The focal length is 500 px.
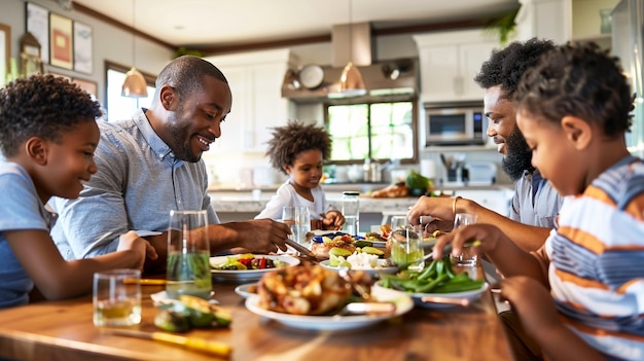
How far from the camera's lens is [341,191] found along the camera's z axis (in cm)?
616

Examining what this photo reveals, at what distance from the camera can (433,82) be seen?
632 centimetres

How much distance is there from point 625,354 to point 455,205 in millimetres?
820

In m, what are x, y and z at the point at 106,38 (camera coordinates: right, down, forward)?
(-2.56, -1.69, 5.99)

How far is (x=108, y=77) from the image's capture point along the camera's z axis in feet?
19.7

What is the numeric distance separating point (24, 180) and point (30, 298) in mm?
396

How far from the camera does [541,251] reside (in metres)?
1.29

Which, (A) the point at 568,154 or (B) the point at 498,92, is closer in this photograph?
(A) the point at 568,154

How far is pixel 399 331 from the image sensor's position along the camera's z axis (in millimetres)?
840

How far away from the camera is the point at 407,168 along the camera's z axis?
6844 millimetres

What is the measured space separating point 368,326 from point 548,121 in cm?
54

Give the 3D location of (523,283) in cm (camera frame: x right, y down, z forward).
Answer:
(37, 19, 94)

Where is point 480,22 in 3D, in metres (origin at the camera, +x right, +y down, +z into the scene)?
(1.98, -1.97, 6.29)

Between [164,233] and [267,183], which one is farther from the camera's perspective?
[267,183]

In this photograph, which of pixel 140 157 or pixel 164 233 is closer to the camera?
pixel 164 233

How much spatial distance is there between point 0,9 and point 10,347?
16.2 ft

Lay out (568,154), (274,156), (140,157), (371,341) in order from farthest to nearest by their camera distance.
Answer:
1. (274,156)
2. (140,157)
3. (568,154)
4. (371,341)

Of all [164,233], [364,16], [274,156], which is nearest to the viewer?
[164,233]

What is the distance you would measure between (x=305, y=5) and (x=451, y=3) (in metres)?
1.66

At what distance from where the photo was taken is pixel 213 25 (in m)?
6.39

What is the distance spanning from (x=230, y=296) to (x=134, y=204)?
83 centimetres

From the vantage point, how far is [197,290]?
105 centimetres

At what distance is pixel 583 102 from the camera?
0.96 m
